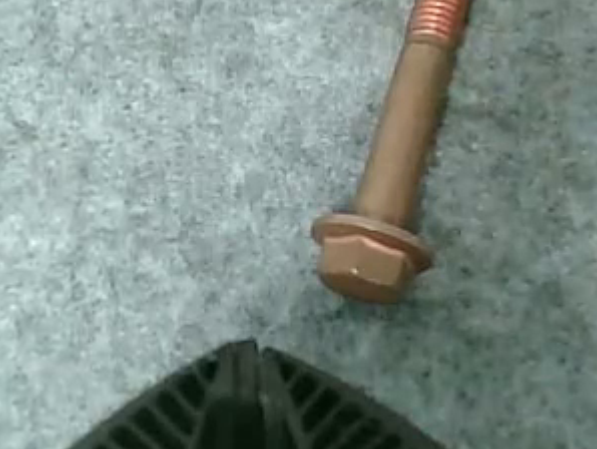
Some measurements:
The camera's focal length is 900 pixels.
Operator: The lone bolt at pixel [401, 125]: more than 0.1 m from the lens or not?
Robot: yep
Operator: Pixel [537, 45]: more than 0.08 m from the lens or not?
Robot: yep
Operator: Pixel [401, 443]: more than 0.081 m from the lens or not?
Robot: yep
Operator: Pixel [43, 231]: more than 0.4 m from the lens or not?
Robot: nope
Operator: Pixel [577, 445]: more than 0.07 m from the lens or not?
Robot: yep
